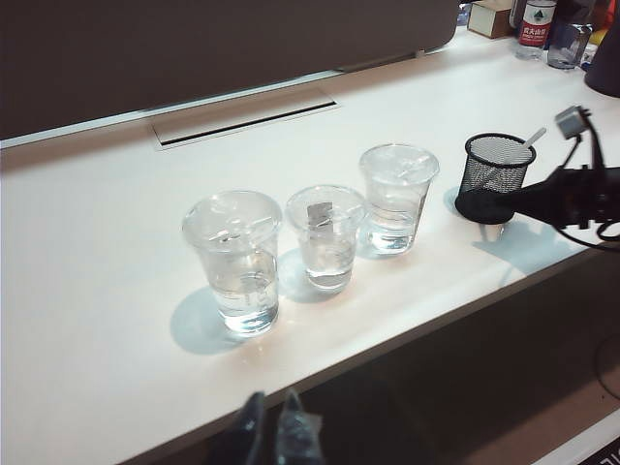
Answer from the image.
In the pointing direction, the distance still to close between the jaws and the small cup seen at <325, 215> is 38 cm.
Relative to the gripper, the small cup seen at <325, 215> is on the right.
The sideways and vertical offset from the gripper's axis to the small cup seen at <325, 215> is 1 cm to the right and 14 cm down.
